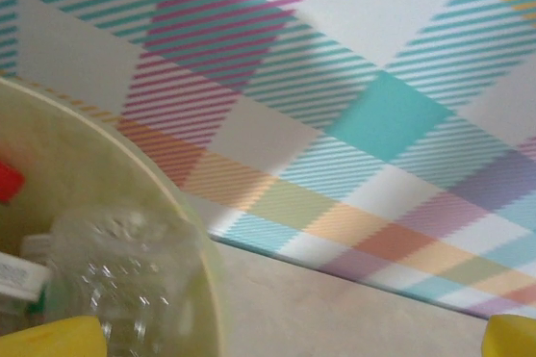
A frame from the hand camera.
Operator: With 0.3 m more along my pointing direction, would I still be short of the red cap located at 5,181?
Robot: No
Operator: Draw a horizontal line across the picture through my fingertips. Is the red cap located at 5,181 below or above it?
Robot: Above
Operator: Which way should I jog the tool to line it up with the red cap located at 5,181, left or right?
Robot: left
